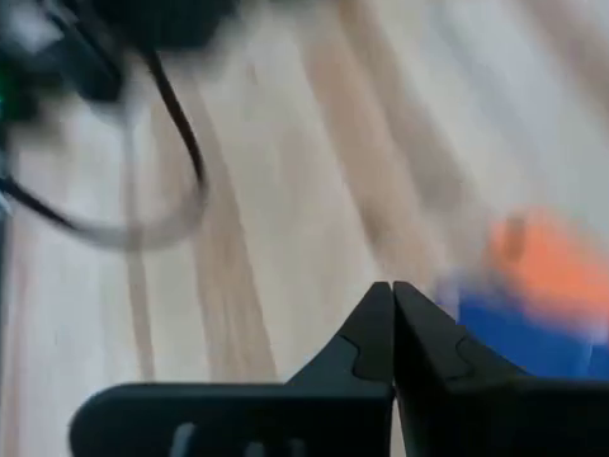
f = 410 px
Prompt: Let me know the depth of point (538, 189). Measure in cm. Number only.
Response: 25.2

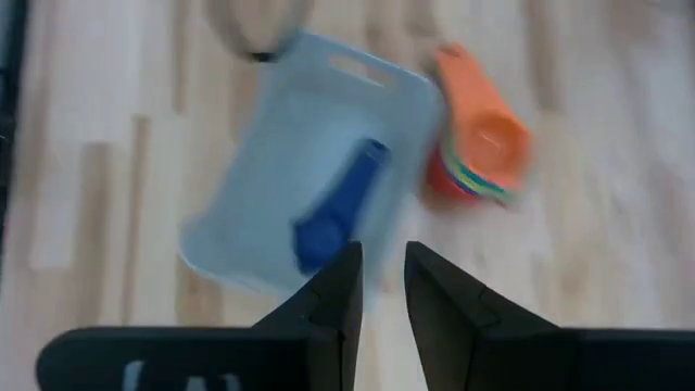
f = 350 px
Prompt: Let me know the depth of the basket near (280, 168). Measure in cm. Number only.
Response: 33.5

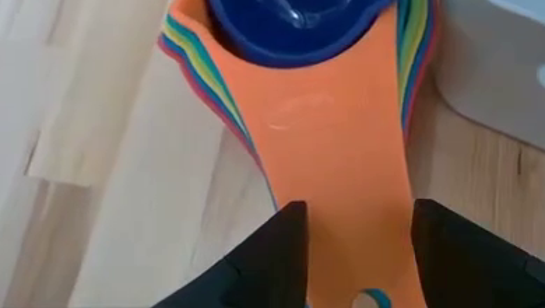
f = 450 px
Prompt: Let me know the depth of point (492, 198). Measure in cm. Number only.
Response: 16.6

